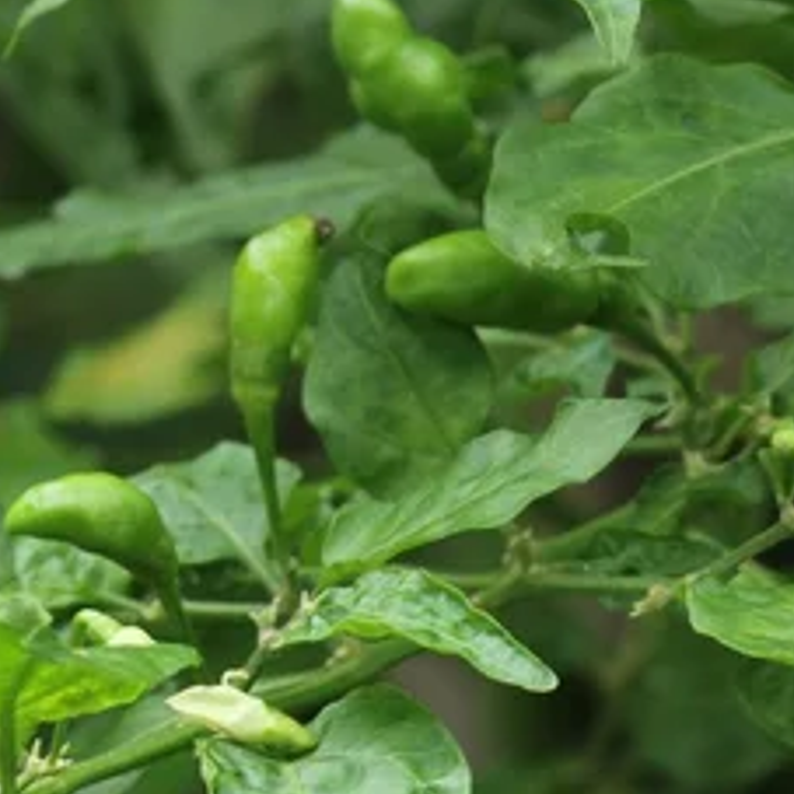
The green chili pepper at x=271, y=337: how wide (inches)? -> About 0.4in
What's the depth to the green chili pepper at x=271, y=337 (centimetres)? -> About 52.4cm
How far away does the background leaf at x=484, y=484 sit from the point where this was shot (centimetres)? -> About 49.9cm
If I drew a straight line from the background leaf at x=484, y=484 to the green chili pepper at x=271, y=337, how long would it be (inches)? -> About 1.6in
